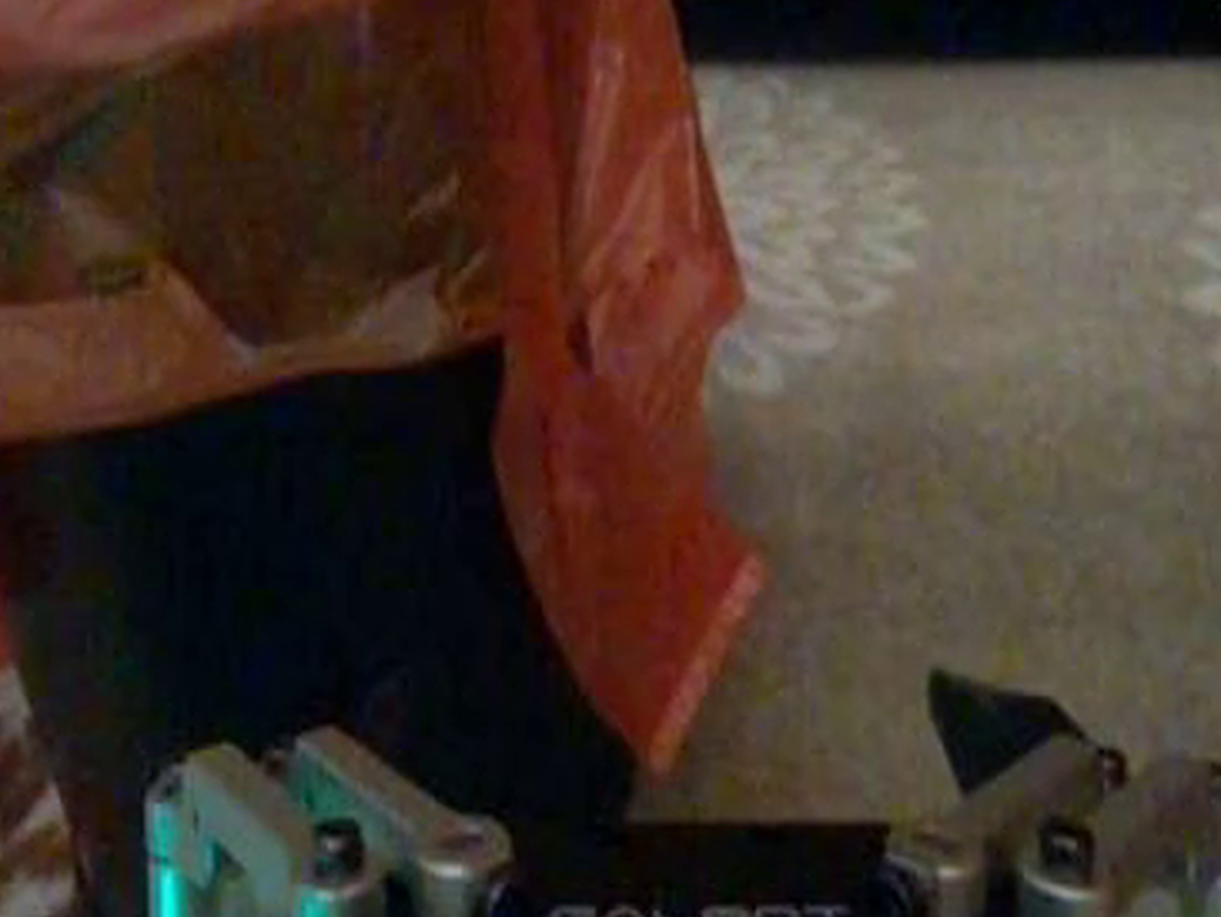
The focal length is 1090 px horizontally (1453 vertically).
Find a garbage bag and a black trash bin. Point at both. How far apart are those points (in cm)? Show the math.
Garbage bag: at (189, 122), depth ~ 24.0 cm
Black trash bin: at (255, 570), depth ~ 28.4 cm
Difference across the image ~ 8.2 cm
Depth difference = 28.4 - 24.0 = 4.4 cm
Straight-line distance = sqrt(difference across the image**2 + depth difference**2) = sqrt(8.2**2 + 4.4**2) = 9.3 cm
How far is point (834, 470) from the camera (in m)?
0.563
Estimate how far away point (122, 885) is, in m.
0.350
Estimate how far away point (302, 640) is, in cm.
29.5
